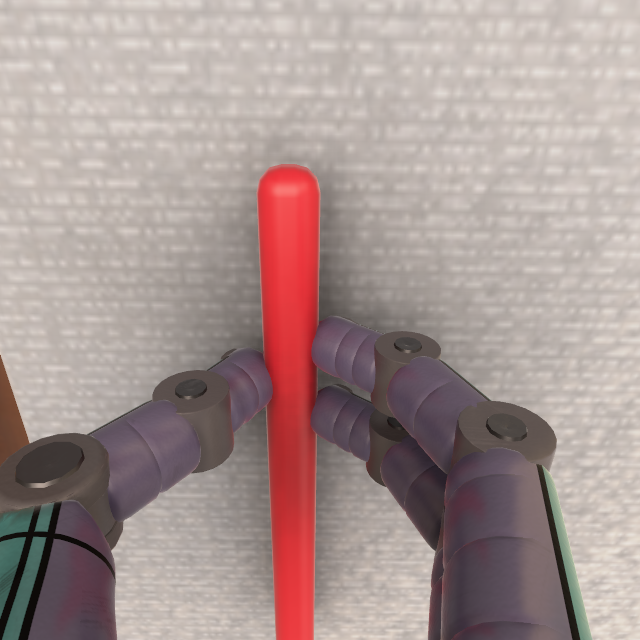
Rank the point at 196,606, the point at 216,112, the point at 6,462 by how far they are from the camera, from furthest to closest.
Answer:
the point at 196,606, the point at 216,112, the point at 6,462

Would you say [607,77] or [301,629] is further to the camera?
[301,629]

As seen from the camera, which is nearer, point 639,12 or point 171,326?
point 639,12

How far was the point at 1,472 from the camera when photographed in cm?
6.1

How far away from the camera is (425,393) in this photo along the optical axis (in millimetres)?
69

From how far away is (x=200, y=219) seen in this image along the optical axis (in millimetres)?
92

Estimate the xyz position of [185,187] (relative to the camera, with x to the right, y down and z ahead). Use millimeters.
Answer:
(-25, -24, 89)

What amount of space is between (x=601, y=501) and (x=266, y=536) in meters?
0.087

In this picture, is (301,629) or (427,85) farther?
(301,629)

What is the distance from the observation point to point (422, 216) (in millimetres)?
91

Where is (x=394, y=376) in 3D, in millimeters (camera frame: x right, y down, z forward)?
(11, 9, 74)

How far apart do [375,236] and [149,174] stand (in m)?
0.043

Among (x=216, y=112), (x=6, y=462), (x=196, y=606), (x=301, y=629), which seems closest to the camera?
(x=6, y=462)

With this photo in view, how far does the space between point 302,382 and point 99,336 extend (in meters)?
0.047

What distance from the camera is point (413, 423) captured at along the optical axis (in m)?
0.070

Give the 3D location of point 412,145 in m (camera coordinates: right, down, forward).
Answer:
(0.016, -0.031, 0.086)

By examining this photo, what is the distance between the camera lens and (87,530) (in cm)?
5.5

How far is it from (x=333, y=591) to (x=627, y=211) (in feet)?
0.403

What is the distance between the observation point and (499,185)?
89 millimetres

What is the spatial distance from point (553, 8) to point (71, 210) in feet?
0.291

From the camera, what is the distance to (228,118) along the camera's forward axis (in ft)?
0.275

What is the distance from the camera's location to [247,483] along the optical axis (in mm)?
122

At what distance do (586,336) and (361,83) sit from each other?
6.9 centimetres
